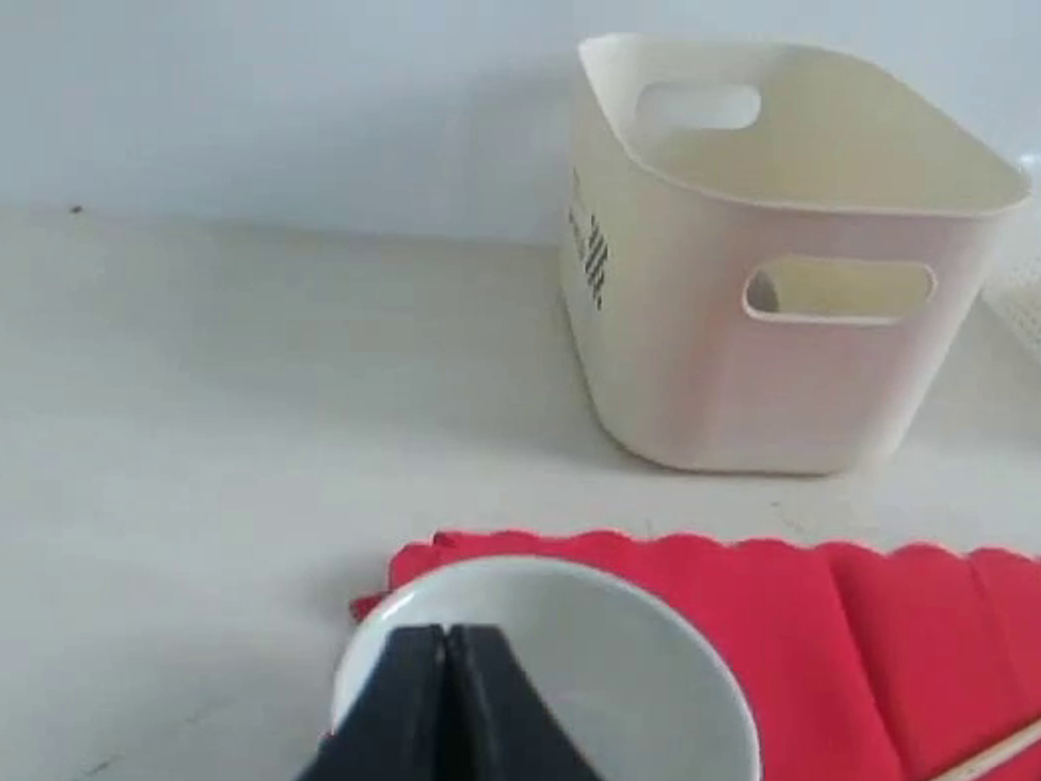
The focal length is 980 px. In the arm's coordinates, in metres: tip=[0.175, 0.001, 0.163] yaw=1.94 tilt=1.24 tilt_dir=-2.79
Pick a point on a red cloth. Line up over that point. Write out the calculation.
Red cloth: at (882, 668)
Where the gripper would land: below the picture
Gap right in the picture ≈ 0.182 m
Gap up in the picture ≈ 0.165 m
Picture right, in the arm's axes = (cos(yaw), sin(yaw)) = (cos(1.94), sin(1.94)) = (-0.361, 0.933)
Picture up, in the arm's axes = (-sin(yaw), cos(yaw)) = (-0.933, -0.361)
Move = gap right × picture right + gap up × picture up = 0.182 × (-0.361, 0.933) + 0.165 × (-0.933, -0.361) = (-0.220, 0.110) m
Target = tip + move = (0.175, 0.001) + (-0.220, 0.110) = (-0.045, 0.111) m
Length of the move = √((-0.220)² + 0.110²) = 0.246 m
Lined up to begin with (within 0.02 m)? 0.246 ≥ 0.02, so no
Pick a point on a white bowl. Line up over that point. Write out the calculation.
White bowl: at (648, 700)
Where the gripper would land: below the picture
Gap right in the picture ≈ 0.080 m
Gap up in the picture ≈ 0.129 m
Picture right, in the arm's axes = (cos(yaw), sin(yaw)) = (cos(1.94), sin(1.94)) = (-0.361, 0.933)
Picture up, in the arm's axes = (-sin(yaw), cos(yaw)) = (-0.933, -0.361)
Move = gap right × picture right + gap up × picture up = 0.080 × (-0.361, 0.933) + 0.129 × (-0.933, -0.361) = (-0.149, 0.028) m
Target = tip + move = (0.175, 0.001) + (-0.149, 0.028) = (0.026, 0.029) m
Length of the move = √((-0.149)² + 0.028²) = 0.152 m
Lined up to begin with (within 0.02 m)? 0.152 ≥ 0.02, so no
